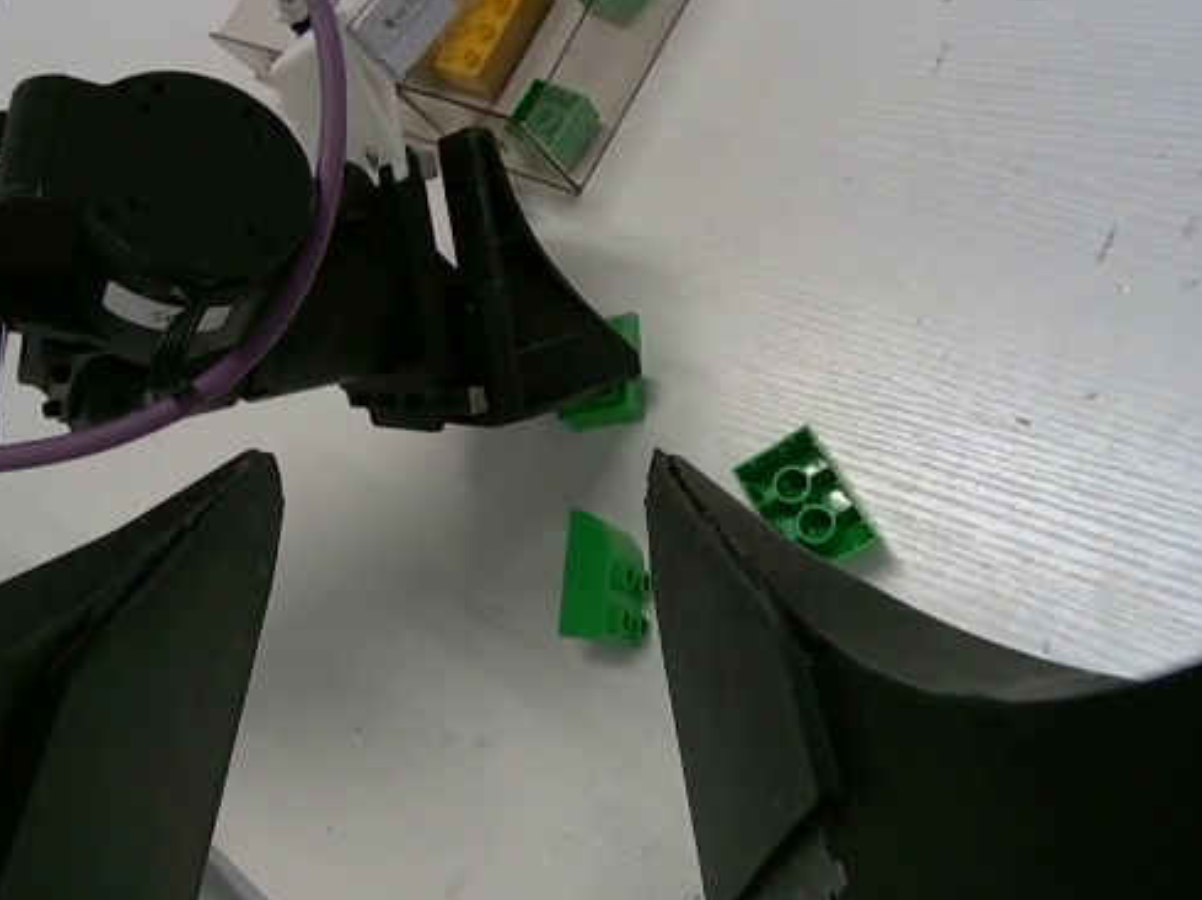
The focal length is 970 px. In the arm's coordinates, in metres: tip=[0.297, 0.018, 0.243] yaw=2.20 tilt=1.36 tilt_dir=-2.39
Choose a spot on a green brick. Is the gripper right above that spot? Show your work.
Green brick: at (556, 114)
Going straight down, the gripper lands at: (812, 665)
Gap right in the image ≈ -0.069 m
Gap up in the image ≈ 0.228 m
Image right, in the arm's axes = (cos(yaw), sin(yaw)) = (cos(2.20), sin(2.20)) = (-0.589, 0.808)
Image up, in the arm's axes = (-sin(yaw), cos(yaw)) = (-0.808, -0.589)
Move = gap right * image right + gap up * image up = -0.069 * (-0.589, 0.808) + 0.228 * (-0.808, -0.589) = (-0.144, -0.190) m
New position = tip + move = (0.297, 0.018) + (-0.144, -0.190) = (0.153, -0.172) m
Distance to move = sqrt((-0.144)^2 + (-0.190)^2) = 0.238 m
Lined up (within 0.02 m)? 0.238 >= 0.02, so no
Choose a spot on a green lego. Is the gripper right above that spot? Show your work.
Green lego: at (795, 488)
Going straight down, the gripper lands at: (812, 665)
Gap right in the image ≈ 0.004 m
Gap up in the image ≈ 0.061 m
Image right, in the arm's axes = (cos(yaw), sin(yaw)) = (cos(2.20), sin(2.20)) = (-0.589, 0.808)
Image up, in the arm's axes = (-sin(yaw), cos(yaw)) = (-0.808, -0.589)
Move = gap right * image right + gap up * image up = 0.004 * (-0.589, 0.808) + 0.061 * (-0.808, -0.589) = (-0.052, -0.033) m
New position = tip + move = (0.297, 0.018) + (-0.052, -0.033) = (0.245, -0.015) m
Distance to move = sqrt((-0.052)^2 + (-0.033)^2) = 0.062 m
Lined up (within 0.02 m)? 0.062 >= 0.02, so no
